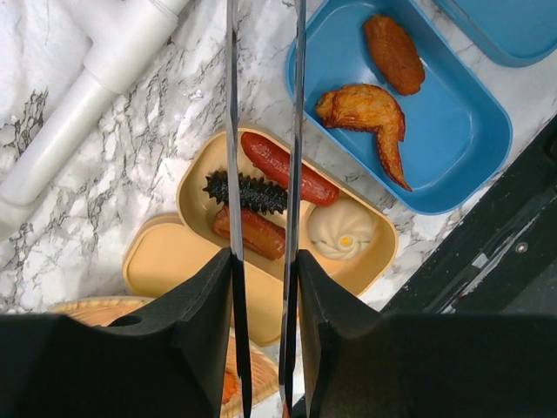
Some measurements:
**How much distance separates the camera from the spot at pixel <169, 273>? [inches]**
13.1 inches.

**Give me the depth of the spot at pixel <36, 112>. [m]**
0.273 meters.

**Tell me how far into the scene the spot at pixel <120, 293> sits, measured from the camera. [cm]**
34.7 centimeters.

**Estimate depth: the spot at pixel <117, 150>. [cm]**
28.9 centimeters.

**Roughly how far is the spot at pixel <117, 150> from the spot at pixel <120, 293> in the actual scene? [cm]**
15.0 centimeters.

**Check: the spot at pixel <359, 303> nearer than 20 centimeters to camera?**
Yes.

